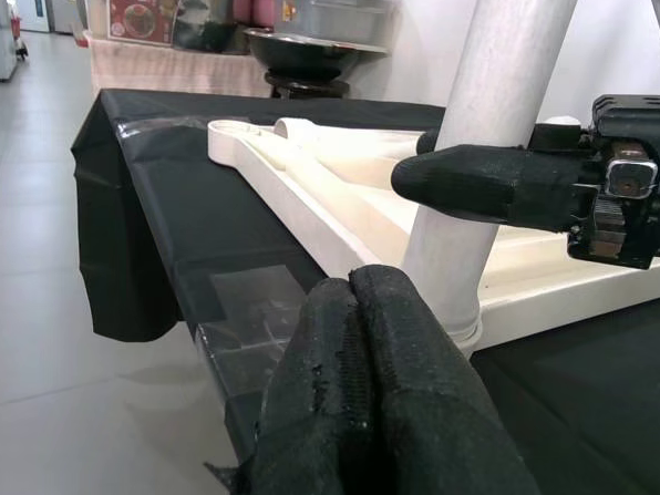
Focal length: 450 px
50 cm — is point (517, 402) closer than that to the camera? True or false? True
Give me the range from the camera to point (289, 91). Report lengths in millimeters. 1137 mm
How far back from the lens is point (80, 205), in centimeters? 70.8 cm
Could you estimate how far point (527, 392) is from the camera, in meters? 0.232 m
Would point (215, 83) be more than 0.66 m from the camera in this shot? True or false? True
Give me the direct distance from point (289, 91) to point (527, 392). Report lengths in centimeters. 104.3 cm
